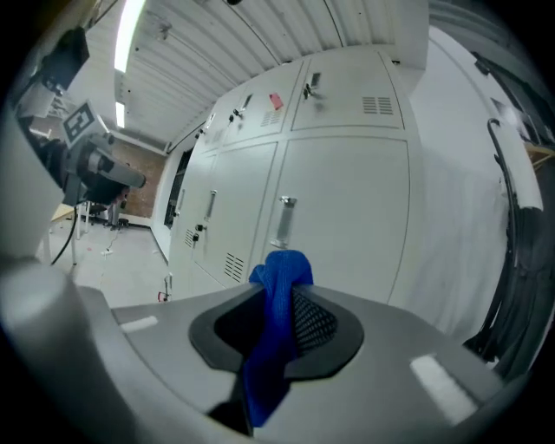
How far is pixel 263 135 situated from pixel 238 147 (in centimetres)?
9.5

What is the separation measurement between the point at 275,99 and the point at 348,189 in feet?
1.269

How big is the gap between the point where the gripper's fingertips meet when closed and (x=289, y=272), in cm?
2.0

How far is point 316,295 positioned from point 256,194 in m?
0.273

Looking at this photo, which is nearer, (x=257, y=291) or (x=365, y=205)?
(x=257, y=291)

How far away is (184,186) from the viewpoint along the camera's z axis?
0.555m

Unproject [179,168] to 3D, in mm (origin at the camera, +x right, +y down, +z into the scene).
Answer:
(-2661, -1357, 2848)

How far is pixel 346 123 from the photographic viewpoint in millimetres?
225

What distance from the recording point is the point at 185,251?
45.8cm

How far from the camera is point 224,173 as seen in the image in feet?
1.291

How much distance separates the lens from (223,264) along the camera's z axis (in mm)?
337

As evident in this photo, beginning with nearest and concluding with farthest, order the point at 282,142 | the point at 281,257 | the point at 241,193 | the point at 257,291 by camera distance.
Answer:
the point at 257,291, the point at 281,257, the point at 282,142, the point at 241,193

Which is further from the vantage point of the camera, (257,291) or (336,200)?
(336,200)

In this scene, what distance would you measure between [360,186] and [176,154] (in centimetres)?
428.9

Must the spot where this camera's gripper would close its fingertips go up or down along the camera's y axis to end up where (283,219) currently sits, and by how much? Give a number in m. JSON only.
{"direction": "up", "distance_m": 0.053}

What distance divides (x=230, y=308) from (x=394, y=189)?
26.4 cm

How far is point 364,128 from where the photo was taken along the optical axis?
0.206 meters

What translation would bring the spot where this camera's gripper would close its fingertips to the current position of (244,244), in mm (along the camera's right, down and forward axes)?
(-79, 8, 203)

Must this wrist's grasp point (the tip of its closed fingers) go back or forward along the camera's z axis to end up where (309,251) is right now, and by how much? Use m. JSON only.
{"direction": "forward", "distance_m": 0.128}

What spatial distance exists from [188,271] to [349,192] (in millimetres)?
582

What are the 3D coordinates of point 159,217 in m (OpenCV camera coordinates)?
(-3.075, -0.066, 2.628)

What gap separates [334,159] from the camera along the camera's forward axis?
0.232 metres

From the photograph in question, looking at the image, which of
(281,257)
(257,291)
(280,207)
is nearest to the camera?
(257,291)

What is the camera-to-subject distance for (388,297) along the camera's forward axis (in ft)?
0.512

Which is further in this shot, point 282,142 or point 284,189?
point 282,142

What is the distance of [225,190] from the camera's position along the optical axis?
0.375 metres

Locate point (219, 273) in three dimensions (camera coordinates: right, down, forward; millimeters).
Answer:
(-173, 154, 340)
